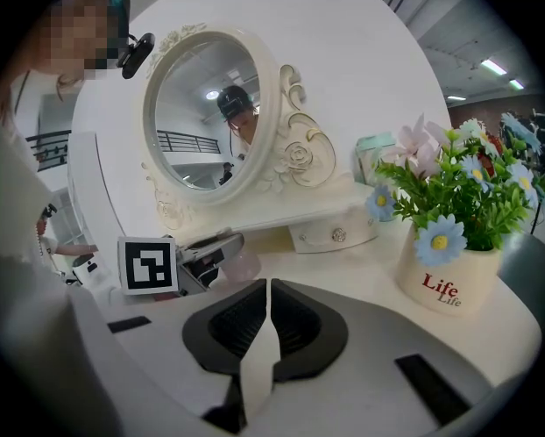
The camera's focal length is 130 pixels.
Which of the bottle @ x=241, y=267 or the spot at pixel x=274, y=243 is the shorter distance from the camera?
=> The bottle @ x=241, y=267
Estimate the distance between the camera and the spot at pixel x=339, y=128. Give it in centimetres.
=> About 25.9 cm
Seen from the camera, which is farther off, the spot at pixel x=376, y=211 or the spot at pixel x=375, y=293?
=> The spot at pixel x=375, y=293
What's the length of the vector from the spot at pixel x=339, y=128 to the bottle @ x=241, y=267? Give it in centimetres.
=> About 37.9 cm
